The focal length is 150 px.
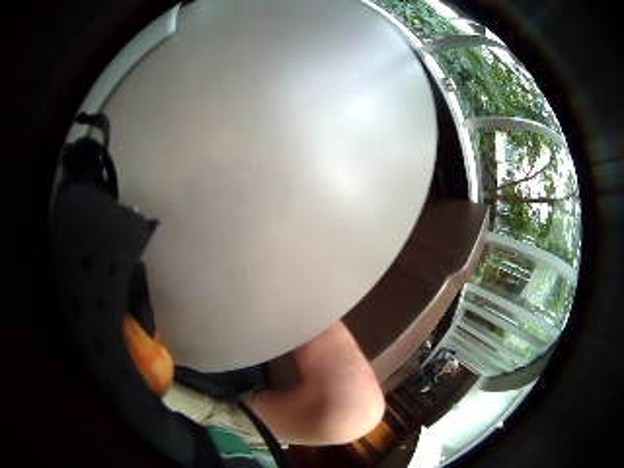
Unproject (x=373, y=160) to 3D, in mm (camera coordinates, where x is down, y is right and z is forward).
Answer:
(-67, 58, 138)

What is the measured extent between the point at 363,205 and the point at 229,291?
0.501 feet

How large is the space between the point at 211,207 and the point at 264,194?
4.3 centimetres

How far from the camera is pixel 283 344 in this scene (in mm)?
148

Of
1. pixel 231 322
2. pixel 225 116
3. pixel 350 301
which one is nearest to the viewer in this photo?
pixel 225 116

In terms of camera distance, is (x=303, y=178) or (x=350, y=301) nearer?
(x=303, y=178)

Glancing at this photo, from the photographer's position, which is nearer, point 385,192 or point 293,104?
point 293,104

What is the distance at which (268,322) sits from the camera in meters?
0.134

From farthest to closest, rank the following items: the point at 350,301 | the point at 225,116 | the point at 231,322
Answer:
the point at 350,301
the point at 231,322
the point at 225,116

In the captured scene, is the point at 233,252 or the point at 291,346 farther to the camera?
the point at 291,346

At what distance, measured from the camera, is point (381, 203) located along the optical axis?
152 mm

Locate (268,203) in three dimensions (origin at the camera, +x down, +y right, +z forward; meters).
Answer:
(-0.017, -0.038, 0.113)

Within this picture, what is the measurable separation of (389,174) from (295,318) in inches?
7.50

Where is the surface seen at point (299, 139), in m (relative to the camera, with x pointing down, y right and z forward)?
(-0.071, -0.014, 0.110)

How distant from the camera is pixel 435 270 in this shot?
51.5 cm

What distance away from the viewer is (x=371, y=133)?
0.131 meters

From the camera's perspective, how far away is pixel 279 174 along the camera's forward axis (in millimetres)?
111

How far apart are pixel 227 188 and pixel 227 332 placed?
0.485 feet

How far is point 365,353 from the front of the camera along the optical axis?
0.387m

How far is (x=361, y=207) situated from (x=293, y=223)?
7.0 cm

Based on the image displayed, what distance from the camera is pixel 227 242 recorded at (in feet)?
0.350

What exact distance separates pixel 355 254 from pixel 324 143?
0.114 m

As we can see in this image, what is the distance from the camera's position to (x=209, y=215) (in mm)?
98
